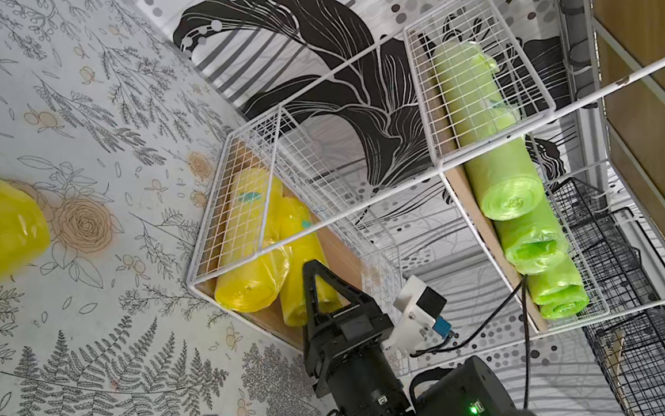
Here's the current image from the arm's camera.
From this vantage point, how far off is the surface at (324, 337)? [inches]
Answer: 13.3
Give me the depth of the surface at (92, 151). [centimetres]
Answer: 32.3
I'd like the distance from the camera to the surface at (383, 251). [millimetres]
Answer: 819
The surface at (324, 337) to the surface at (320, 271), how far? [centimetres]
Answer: 7.0
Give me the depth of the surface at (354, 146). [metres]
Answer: 0.620
